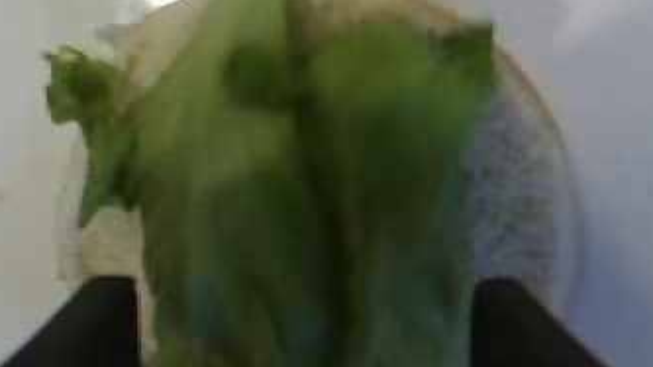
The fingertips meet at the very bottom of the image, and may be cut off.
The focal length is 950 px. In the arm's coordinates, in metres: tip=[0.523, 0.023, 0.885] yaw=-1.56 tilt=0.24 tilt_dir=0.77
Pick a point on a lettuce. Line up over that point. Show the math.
Lettuce: at (302, 238)
Spot straight below the gripper: (317, 319)
Gap right in the picture ≈ -0.003 m
Gap up in the picture ≈ 0.010 m
Picture right, in the arm's axes = (cos(yaw), sin(yaw)) = (cos(-1.56), sin(-1.56)) = (0.011, -1.000)
Picture up, in the arm's axes = (-sin(yaw), cos(yaw)) = (1.000, 0.011)
Move = gap right × picture right + gap up × picture up = -0.003 × (0.011, -1.000) + 0.010 × (1.000, 0.011) = (0.010, 0.003) m
New position = tip + move = (0.523, 0.023) + (0.010, 0.003) = (0.533, 0.026) m
Distance to move = √(0.010² + 0.003²) = 0.010 m
Lined up to begin with (within 0.02 m)? 0.010 < 0.02, so yes
